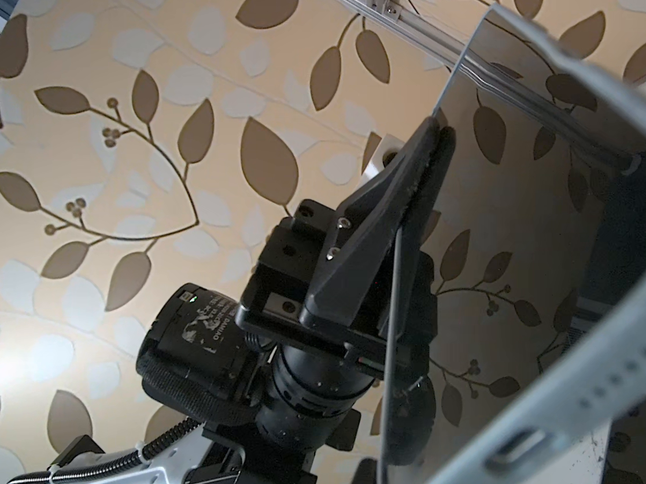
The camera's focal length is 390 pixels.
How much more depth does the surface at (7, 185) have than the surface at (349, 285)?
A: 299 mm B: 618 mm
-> B
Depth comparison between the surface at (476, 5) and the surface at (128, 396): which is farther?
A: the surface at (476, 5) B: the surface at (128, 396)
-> B
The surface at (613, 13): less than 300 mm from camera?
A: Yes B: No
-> B
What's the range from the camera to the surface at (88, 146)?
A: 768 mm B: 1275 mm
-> A
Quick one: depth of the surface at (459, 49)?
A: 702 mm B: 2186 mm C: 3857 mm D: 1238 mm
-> A
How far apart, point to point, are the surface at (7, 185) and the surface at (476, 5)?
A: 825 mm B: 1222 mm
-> A
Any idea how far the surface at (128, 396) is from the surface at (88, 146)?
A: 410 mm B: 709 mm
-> A
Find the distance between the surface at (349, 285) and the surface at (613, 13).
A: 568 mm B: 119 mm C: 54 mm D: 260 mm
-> A
